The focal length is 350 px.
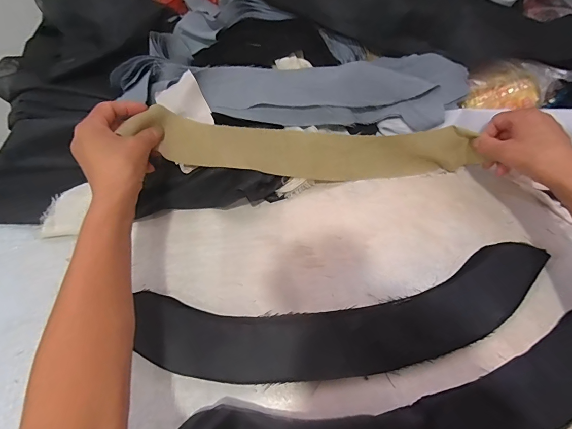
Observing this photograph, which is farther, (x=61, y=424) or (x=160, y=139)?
(x=160, y=139)

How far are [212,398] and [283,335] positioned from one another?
0.10 m

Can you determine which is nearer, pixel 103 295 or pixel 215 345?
pixel 103 295

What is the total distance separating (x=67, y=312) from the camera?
0.821 ft

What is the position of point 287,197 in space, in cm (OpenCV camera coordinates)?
(0.2, -2.1, 43.2)

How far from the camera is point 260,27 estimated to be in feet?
1.47

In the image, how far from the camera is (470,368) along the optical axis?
0.36 metres

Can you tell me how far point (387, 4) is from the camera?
43.0 centimetres

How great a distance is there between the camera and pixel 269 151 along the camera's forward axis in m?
0.41

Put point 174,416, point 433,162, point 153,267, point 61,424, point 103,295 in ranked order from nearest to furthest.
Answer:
point 61,424
point 103,295
point 174,416
point 153,267
point 433,162

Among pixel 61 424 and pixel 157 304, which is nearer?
pixel 61 424

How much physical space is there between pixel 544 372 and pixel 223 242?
361mm

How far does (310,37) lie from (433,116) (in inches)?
7.22

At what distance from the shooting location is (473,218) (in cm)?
42.4

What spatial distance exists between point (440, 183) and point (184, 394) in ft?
1.26

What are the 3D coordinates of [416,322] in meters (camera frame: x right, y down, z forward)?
(0.136, 0.112, 0.361)

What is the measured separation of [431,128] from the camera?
1.439 feet

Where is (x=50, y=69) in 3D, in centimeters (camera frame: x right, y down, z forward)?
(-30.0, -18.6, 44.6)

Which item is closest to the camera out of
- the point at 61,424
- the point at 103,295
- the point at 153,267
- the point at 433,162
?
the point at 61,424

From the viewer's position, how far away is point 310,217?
0.43 meters

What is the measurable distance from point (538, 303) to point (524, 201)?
0.12m

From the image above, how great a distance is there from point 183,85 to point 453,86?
1.095 feet

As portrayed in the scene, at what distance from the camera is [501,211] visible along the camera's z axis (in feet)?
1.40
